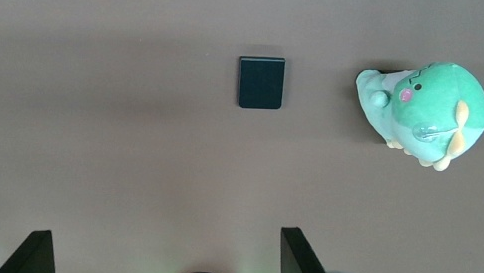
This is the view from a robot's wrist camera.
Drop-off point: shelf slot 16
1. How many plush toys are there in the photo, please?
There is one plush toy.
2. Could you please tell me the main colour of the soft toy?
Mint green or turquoise
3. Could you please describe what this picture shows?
A plush toy and a small dark rectangular object rest on a plain, light surface, with the gripper's dark fingers visible at the bottom edge.
4. Guess how far the plush at <420, 114> is from the lens. Reply in plain English.
The plush at <420, 114> sits 0.460 meters from the camera.
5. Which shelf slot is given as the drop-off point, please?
The drop-off point is shelf slot 16.
6. What's the left-right separation from the fingertips to the plush at <420, 114>? Reply in plain English.
Seen from the wrist camera, the plush at <420, 114> is offset from the fingertips by 0.287 meters right.
